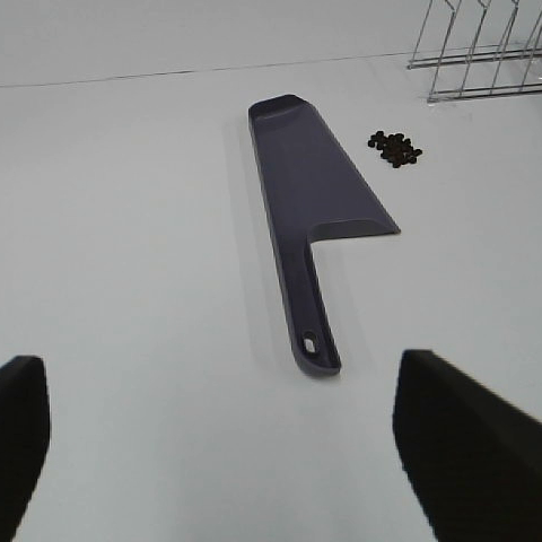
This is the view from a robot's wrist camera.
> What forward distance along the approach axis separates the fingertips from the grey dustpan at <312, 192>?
421 millimetres
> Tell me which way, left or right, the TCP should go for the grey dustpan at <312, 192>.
Right
